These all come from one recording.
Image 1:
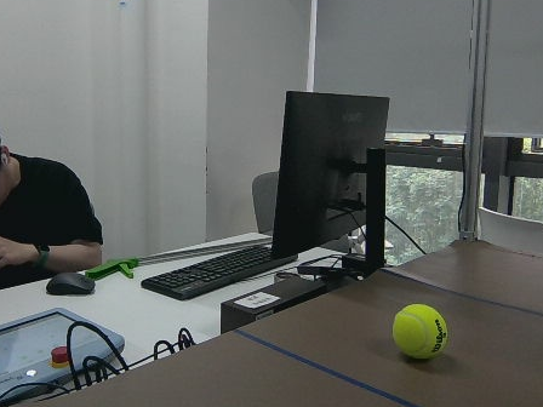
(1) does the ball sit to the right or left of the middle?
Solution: Right
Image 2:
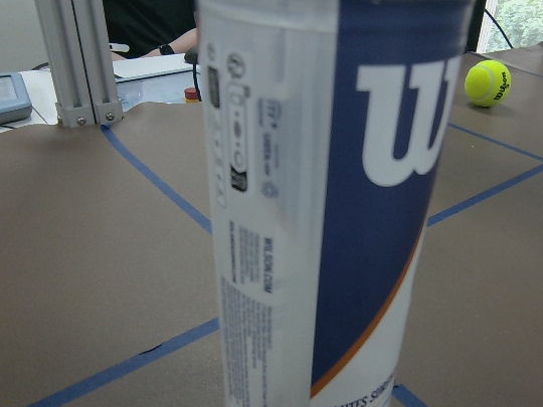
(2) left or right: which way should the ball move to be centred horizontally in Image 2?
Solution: Left
